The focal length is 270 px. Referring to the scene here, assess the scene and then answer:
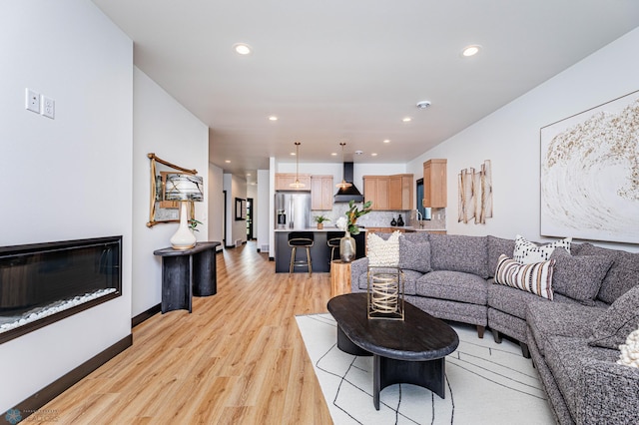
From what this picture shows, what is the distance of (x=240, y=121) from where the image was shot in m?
4.35

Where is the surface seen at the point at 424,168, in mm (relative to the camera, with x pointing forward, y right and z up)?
(5793, 2223, 938)

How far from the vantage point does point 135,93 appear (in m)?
2.87

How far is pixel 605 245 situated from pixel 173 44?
4.28 meters

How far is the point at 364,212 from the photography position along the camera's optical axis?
3.69 meters

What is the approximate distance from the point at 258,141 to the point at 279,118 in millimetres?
1387

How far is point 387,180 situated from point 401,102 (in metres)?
4.01

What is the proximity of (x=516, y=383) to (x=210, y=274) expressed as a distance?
147 inches

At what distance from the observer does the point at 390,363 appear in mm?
1853

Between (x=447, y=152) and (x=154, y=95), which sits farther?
(x=447, y=152)

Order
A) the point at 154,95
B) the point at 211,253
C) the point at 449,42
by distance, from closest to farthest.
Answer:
the point at 449,42, the point at 154,95, the point at 211,253

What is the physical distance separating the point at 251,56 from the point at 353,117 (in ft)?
6.46

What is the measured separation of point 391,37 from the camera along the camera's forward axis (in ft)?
7.64

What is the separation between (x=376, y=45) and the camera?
244 centimetres

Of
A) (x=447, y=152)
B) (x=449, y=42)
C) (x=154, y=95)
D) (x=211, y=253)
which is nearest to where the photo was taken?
(x=449, y=42)

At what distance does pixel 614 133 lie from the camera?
92.8 inches

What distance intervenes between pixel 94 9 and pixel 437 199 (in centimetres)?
537

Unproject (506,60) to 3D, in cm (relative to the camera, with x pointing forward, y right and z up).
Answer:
(266, 182, 148)

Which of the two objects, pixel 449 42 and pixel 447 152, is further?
pixel 447 152

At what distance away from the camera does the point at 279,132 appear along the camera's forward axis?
16.0ft

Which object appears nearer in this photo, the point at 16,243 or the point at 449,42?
the point at 16,243

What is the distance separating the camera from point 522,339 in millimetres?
2301

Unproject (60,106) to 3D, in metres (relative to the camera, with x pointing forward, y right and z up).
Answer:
(1.82, -1.71, 0.70)
